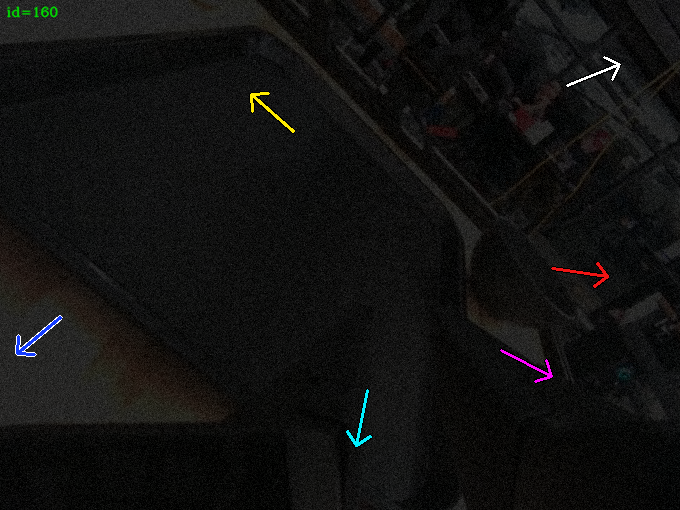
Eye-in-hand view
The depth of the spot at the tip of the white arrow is 275.0 centimeters.
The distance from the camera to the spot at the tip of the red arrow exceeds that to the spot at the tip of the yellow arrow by 278.1 centimeters.
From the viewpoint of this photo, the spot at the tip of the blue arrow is 18.0 centimeters away.
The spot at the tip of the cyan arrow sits 7.4 centimeters from the camera.
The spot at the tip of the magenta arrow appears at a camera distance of 6.8 centimeters.
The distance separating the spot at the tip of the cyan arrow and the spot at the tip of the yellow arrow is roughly 43.3 centimeters.
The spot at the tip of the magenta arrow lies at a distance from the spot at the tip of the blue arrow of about 19.1 centimeters.
